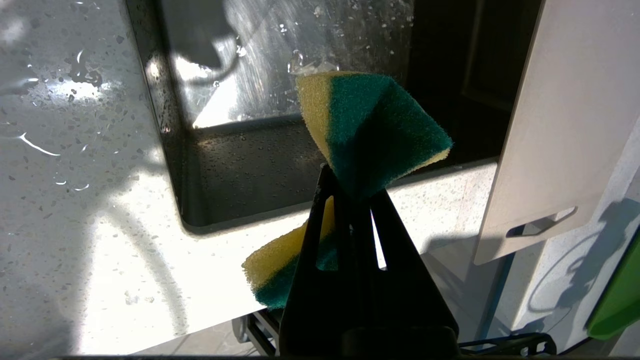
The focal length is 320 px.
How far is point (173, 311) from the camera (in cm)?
27.4
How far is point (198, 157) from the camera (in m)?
0.382
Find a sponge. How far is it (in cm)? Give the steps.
Position in the image: (372, 125)
Opposite edges: (347, 72), (402, 177)
Size in pixels = √((402 − 347)² + (177 − 72)²) = 119 px
True size ≈ 3.9 cm
Distance = focal length × true size / size in pixels = 320 × 3.9 / 119 = 10.5 cm
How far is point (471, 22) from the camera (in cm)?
52.9
